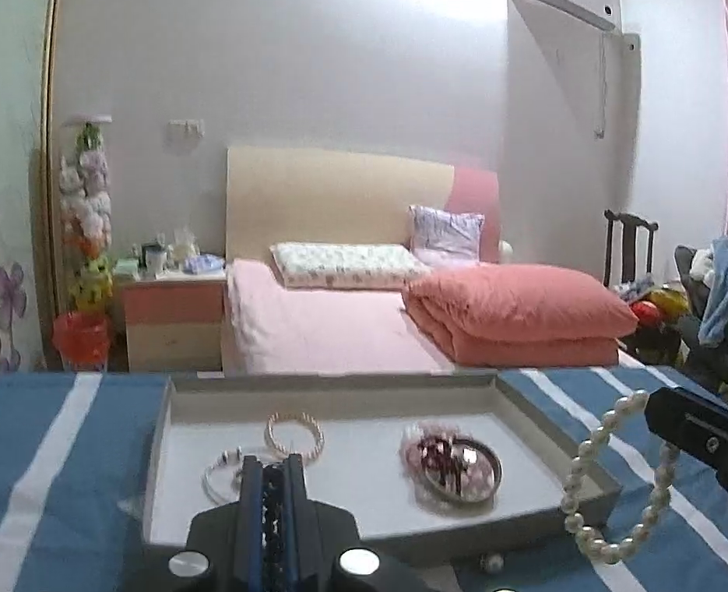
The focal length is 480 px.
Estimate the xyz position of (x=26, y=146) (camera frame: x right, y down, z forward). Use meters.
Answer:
(-1.365, -0.686, 1.574)

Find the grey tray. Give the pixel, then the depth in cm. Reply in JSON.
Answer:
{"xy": [527, 414], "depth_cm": 42.3}

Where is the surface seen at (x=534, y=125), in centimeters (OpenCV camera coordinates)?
(105.6, -103.0, 264.4)

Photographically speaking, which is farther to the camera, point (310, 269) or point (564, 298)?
point (310, 269)

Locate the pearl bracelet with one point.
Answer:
(617, 481)

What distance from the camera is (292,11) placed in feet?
6.773

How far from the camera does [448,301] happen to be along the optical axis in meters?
1.476

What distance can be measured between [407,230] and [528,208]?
0.857m

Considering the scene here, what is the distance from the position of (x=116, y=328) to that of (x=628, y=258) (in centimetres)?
277.3

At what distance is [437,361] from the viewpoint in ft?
4.569

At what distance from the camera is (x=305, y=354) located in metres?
1.327

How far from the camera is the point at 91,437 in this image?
32.8cm

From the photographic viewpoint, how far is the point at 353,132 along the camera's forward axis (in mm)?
2317

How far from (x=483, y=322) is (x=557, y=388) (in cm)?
78.5

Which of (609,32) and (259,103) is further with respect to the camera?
(609,32)

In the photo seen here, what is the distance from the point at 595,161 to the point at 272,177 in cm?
212.3

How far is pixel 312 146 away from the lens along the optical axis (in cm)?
227.2

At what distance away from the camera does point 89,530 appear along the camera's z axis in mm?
233

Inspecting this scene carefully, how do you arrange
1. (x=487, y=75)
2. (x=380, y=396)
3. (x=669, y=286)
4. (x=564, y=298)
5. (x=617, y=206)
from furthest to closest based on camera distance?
(x=617, y=206), (x=487, y=75), (x=669, y=286), (x=564, y=298), (x=380, y=396)
